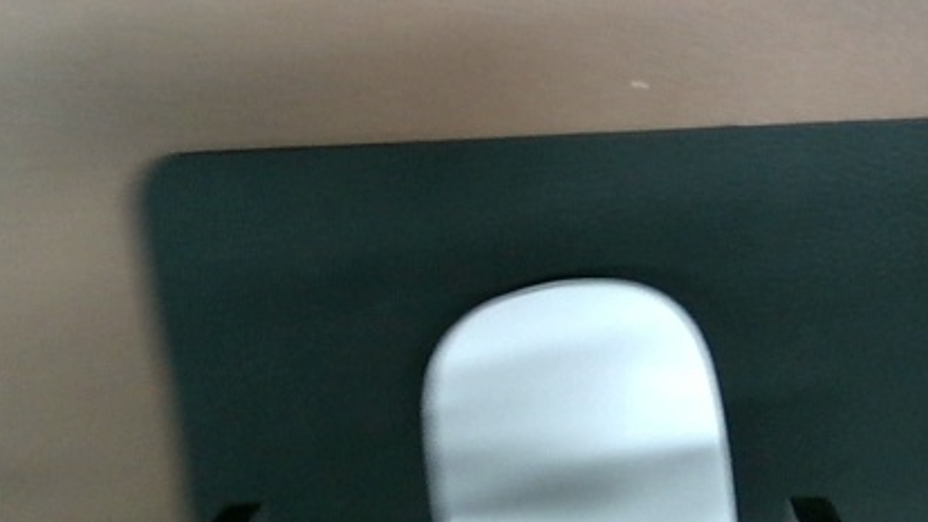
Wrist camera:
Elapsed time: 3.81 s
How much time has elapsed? The elapsed time is 3.81 s.
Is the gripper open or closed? It looks open.
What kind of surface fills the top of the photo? It is a plain, light brown surface like a tabletop.
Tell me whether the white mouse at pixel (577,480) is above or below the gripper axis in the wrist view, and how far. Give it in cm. 0.4 centimetres up.
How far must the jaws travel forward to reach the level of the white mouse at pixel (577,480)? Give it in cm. 0.7 centimetres.
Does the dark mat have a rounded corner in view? Yes, its top left corner is rounded.
